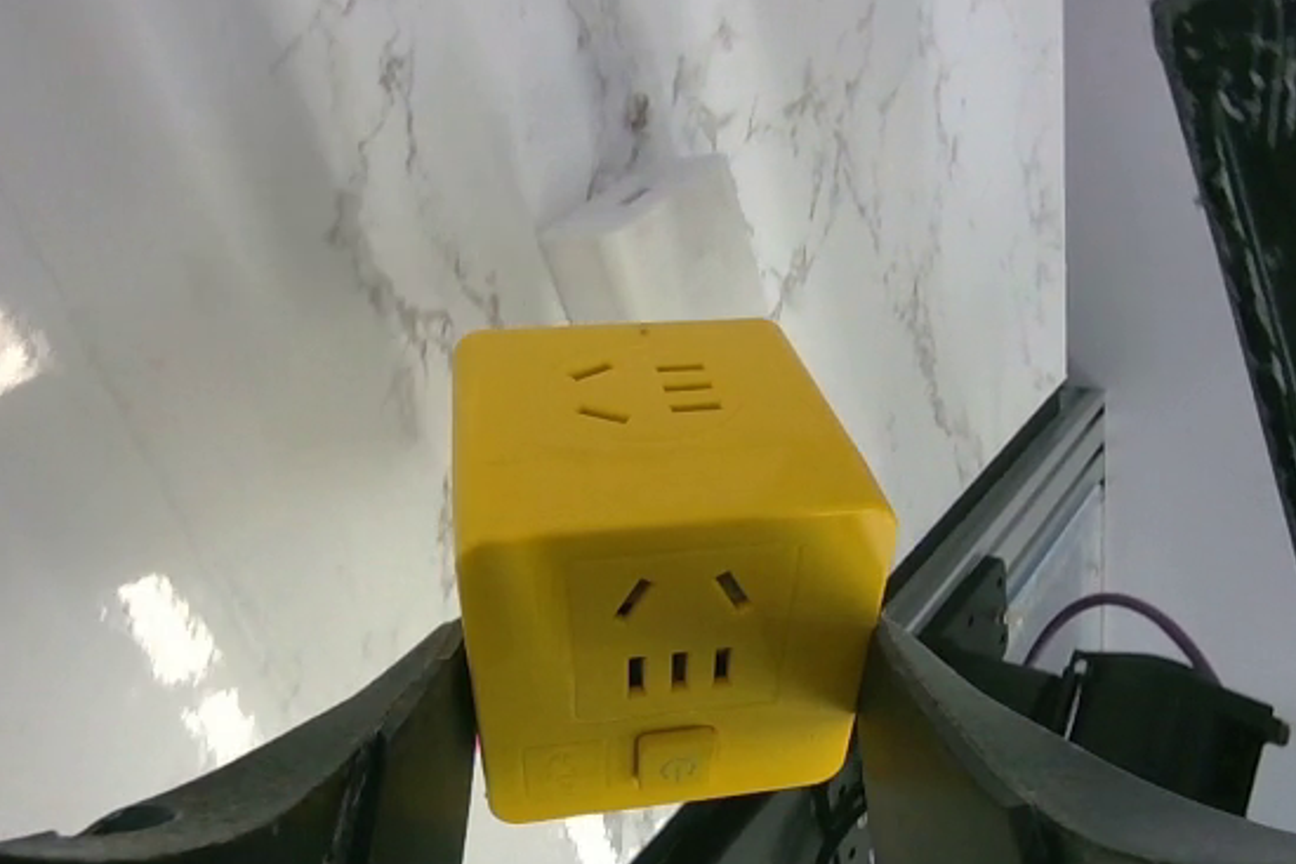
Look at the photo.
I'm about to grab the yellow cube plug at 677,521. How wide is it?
5.6 cm
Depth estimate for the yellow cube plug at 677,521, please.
11.4 cm
